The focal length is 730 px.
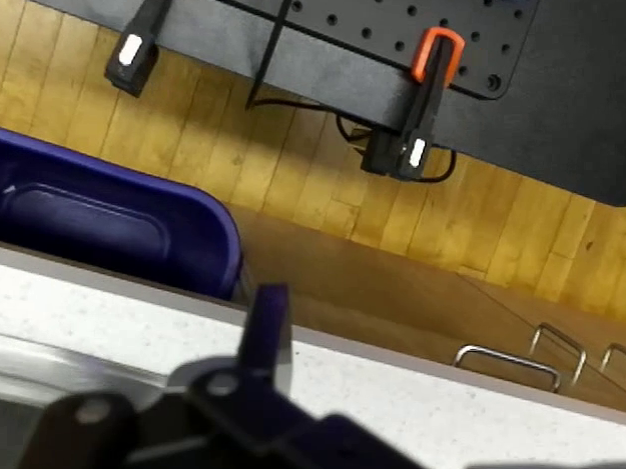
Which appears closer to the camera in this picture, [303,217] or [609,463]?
[609,463]

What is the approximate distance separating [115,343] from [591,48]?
39.2 centimetres

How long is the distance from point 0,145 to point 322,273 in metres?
0.411

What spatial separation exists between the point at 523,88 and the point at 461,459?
27.1 centimetres

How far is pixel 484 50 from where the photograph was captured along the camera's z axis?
51.0 centimetres

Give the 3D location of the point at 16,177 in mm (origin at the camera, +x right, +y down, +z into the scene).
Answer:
(-401, -78, 1018)

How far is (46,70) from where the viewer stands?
1166 mm

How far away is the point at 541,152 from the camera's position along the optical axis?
543 mm

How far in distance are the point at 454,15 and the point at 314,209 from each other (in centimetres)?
79.7

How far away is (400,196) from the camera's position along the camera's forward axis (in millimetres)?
1304

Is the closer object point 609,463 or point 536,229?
point 609,463

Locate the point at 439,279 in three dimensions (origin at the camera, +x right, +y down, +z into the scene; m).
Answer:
(0.210, 0.075, 1.208)

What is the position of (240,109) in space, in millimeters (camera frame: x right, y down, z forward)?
(-120, -210, 1235)

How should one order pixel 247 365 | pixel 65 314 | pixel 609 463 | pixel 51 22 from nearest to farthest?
pixel 247 365 < pixel 65 314 < pixel 609 463 < pixel 51 22

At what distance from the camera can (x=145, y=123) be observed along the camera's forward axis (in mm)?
1209

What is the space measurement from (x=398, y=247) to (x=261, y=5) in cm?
87.9

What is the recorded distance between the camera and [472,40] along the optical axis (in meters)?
0.506

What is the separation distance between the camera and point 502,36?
0.511 m

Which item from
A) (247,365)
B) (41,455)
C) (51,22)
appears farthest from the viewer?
(51,22)

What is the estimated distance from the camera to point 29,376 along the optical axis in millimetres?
470

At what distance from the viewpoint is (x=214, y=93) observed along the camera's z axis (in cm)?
122.1

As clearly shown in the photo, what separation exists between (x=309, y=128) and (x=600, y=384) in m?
0.655

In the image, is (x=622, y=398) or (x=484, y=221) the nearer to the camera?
(x=622, y=398)
